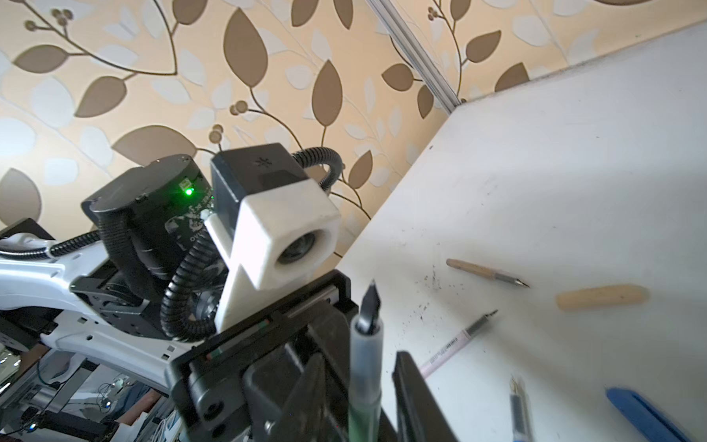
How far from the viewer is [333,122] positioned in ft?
2.330

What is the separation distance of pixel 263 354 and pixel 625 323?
272 millimetres

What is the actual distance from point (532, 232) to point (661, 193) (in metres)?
0.112

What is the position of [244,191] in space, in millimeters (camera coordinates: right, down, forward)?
(-37, -10, 91)

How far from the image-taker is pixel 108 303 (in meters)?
0.214

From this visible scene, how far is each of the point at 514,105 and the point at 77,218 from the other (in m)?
0.937

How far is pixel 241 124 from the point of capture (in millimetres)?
644

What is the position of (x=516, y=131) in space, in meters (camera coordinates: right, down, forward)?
(0.292, -0.150, 0.462)

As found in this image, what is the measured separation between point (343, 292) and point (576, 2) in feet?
1.883

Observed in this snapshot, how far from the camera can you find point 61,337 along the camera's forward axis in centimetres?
32.7

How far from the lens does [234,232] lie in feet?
0.338

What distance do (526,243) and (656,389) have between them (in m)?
0.163

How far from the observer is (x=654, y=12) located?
356mm

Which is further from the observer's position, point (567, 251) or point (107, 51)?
point (107, 51)

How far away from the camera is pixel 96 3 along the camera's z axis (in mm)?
531

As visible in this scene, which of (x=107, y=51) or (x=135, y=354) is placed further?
(x=107, y=51)

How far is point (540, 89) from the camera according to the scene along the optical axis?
1.598ft

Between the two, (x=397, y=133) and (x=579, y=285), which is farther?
(x=397, y=133)

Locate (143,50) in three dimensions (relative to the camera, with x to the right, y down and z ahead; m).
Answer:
(-0.443, -0.338, 0.565)

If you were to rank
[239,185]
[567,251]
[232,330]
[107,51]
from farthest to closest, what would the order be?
1. [107,51]
2. [567,251]
3. [232,330]
4. [239,185]

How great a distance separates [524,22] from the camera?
48.6 cm

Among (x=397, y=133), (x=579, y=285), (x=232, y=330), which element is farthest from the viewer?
(x=397, y=133)

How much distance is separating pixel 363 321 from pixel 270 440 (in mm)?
35
